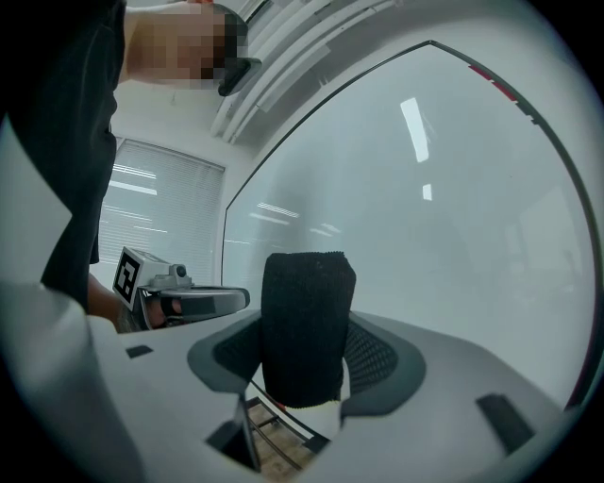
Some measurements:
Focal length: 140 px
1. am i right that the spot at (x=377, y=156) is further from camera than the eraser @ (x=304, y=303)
yes
